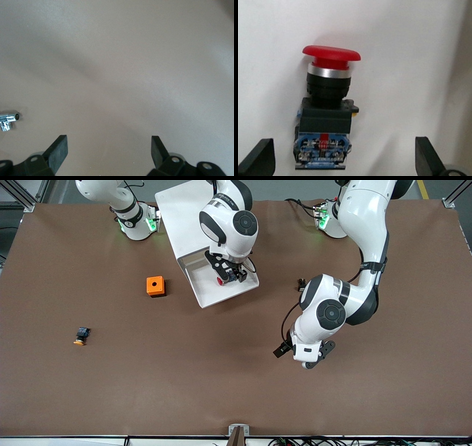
Q1. From the wrist camera view, how far is the red-capped button at pixel (323, 109) from the fingertips (m)?
A1. about 0.032 metres

